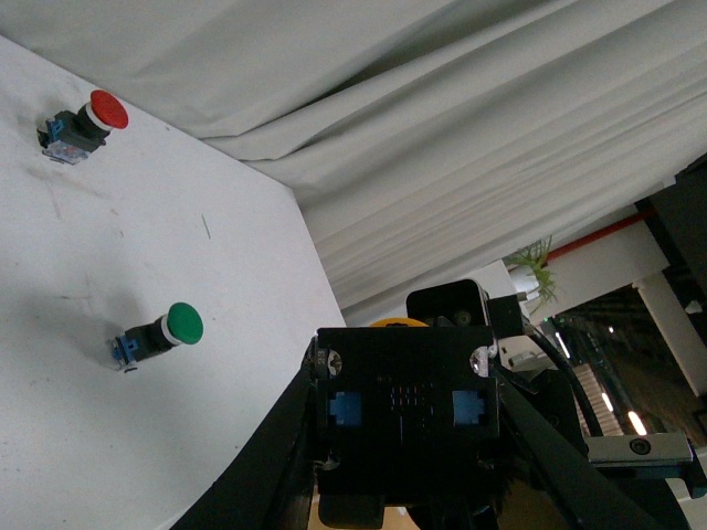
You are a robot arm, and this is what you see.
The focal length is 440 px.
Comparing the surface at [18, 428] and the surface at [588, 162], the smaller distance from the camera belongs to the surface at [18, 428].
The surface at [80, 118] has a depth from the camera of 38.5 centimetres.
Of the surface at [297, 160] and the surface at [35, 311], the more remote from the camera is the surface at [297, 160].
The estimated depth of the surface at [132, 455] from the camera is 35.0 centimetres.
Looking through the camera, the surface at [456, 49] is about 61.7 centimetres away.
